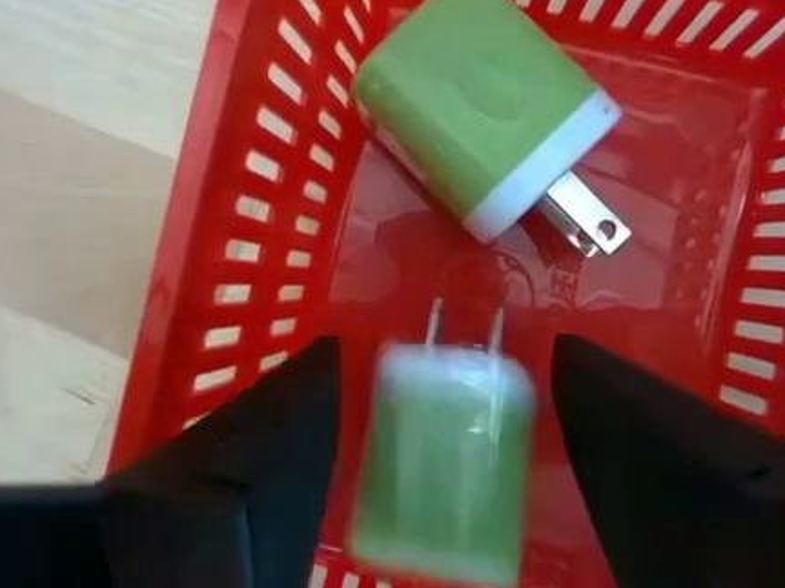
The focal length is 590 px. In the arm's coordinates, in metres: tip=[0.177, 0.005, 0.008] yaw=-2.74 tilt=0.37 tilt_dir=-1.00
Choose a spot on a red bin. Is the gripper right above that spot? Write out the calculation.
Red bin: pixel (274, 210)
Spot straight below the gripper: (457, 362)
Error right in the image: about -0.033 m
Error up in the image: about 0.028 m
Image right, in the arm's axes = (cos(yaw), sin(yaw)) = (cos(-2.74), sin(-2.74)) = (-0.920, -0.391)
Image up, in the arm's axes = (-sin(yaw), cos(yaw)) = (0.391, -0.920)
Move = error right * image right + error up * image up = -0.033 * (-0.920, -0.391) + 0.028 * (0.391, -0.920) = (0.041, -0.013) m
Goal = tip + move = (0.177, 0.005) + (0.041, -0.013) = (0.218, -0.008) m
Distance to move = sqrt(0.041^2 + (-0.013)^2) = 0.043 m
Lined up (within 0.02 m)? 0.043 >= 0.02, so no
